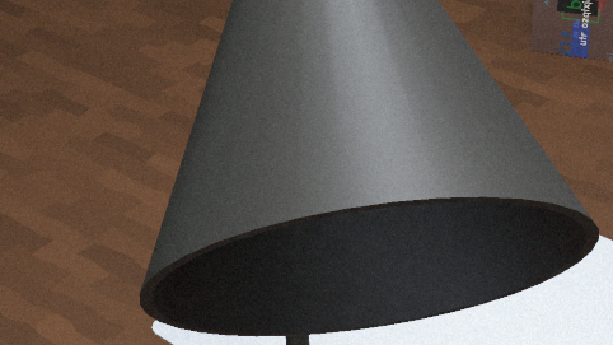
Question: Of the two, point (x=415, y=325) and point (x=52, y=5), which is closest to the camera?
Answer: Point (x=415, y=325).

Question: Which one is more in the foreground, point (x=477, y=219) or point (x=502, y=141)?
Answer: Point (x=502, y=141).

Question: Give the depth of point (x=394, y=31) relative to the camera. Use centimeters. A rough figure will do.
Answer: 28 cm.

